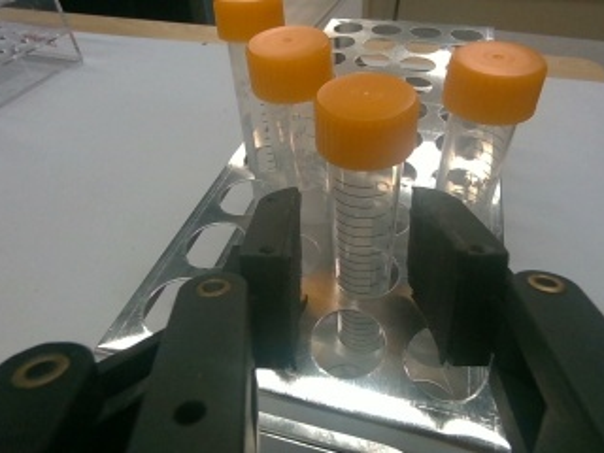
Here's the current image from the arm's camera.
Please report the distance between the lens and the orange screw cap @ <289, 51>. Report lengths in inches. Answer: The orange screw cap @ <289, 51> sits about 3.7 inches away.
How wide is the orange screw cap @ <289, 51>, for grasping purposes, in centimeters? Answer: 2.0 centimeters wide.
